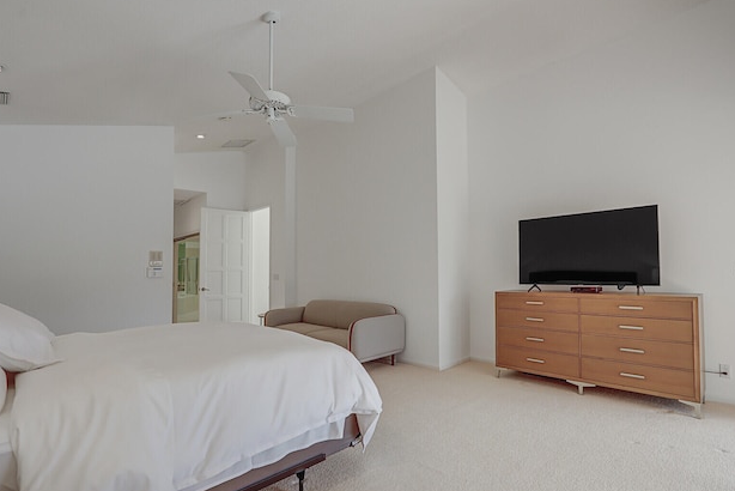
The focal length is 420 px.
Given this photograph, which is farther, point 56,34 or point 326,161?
point 326,161

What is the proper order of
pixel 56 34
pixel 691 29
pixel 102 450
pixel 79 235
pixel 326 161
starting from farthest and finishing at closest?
pixel 326 161 > pixel 79 235 > pixel 691 29 > pixel 56 34 > pixel 102 450

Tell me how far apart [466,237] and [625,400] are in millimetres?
2288

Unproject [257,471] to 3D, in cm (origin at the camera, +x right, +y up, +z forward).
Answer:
(-50, -102, 189)

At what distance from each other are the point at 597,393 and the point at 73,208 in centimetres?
563

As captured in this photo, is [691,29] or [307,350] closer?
[307,350]

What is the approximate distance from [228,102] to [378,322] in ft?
9.65

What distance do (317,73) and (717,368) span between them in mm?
4500

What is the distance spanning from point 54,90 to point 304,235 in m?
3.39

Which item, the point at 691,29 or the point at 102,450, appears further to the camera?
the point at 691,29

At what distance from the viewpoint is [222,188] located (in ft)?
24.2

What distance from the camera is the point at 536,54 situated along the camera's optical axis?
4.27 meters

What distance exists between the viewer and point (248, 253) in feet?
24.9

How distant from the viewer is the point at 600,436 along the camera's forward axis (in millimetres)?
2746

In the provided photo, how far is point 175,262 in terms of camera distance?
875 cm

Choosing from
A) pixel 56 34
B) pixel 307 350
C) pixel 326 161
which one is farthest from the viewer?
pixel 326 161

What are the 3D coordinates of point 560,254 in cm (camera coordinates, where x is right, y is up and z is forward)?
(185, -9, 404)

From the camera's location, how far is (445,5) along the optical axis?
3411mm

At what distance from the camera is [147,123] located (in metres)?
5.04

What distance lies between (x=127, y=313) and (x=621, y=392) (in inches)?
205

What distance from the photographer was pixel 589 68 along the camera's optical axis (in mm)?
4197

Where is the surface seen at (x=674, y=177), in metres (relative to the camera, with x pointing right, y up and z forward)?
(2.64, 0.58, 3.65)

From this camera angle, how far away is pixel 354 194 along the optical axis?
18.2 feet
